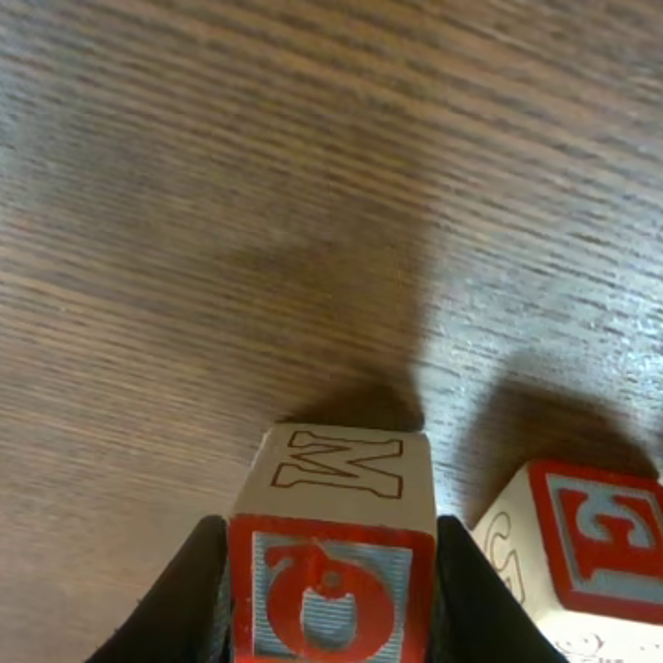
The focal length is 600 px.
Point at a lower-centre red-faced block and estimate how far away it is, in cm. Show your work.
Location: (334, 555)
Opposite edges: (227, 543), (435, 543)
Span in the image = 435 − 227 = 208 px
Real span ≈ 2.8 cm
Distance from the camera = focal length × real span ÷ span in the image = 600 × 2.8 ÷ 208 = 8.1 cm
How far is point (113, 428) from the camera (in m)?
0.115
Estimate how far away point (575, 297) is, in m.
0.089
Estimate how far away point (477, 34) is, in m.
0.066
